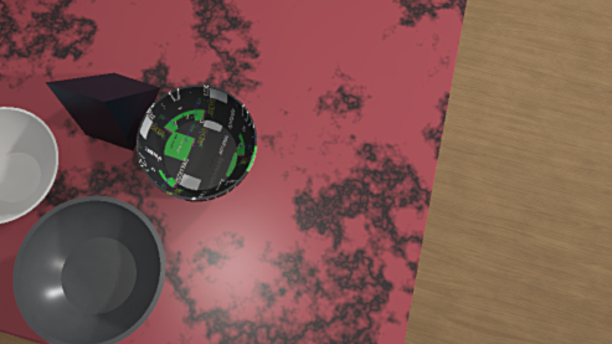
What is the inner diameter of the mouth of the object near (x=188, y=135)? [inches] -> 4 inches
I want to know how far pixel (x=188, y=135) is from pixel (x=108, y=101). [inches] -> 5 inches
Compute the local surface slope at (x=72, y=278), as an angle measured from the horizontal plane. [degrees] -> 0°
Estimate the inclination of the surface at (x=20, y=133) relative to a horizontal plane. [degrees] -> 56°
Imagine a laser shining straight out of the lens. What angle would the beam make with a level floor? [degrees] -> 74°
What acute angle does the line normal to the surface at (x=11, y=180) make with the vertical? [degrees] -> 0°
